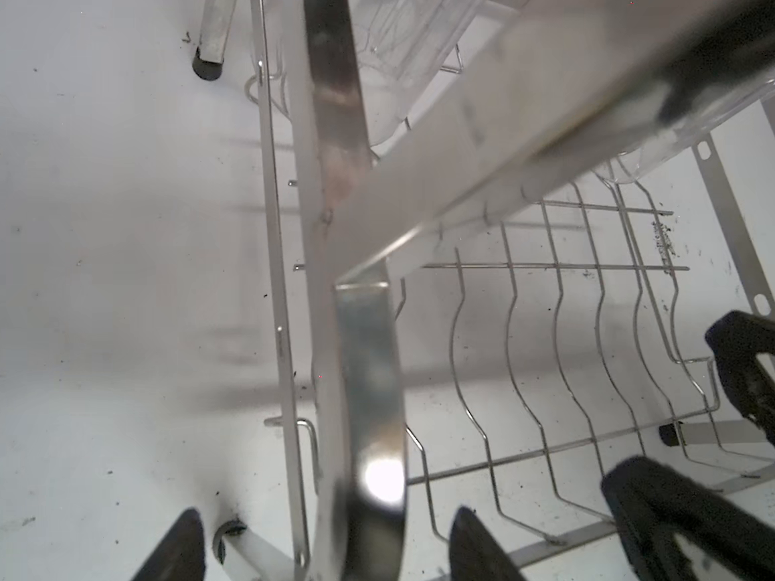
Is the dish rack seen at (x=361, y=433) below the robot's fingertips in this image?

no

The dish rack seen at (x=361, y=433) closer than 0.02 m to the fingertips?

no

